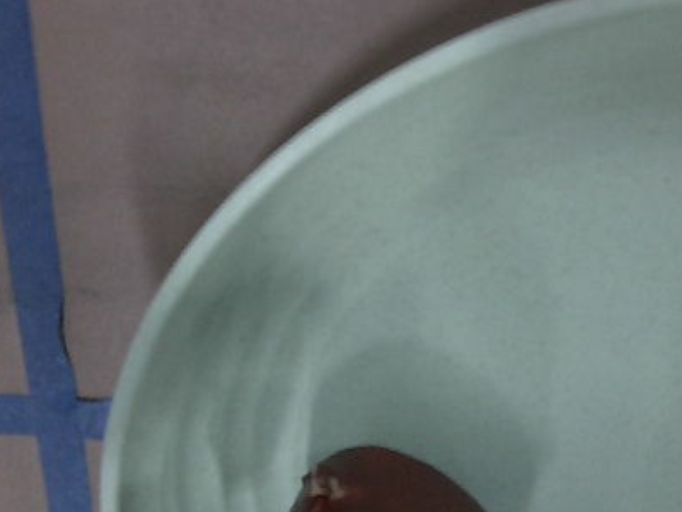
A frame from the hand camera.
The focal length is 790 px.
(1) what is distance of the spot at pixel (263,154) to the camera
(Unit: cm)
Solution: About 13.9 cm.
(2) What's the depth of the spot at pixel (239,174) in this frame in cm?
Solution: About 14.1 cm.
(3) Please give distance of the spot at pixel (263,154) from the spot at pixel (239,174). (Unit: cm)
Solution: About 0.6 cm.
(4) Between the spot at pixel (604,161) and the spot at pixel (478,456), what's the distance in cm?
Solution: About 6.4 cm.
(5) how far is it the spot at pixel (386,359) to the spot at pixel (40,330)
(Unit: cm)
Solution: About 6.9 cm.
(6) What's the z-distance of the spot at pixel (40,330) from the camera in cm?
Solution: About 15.8 cm.
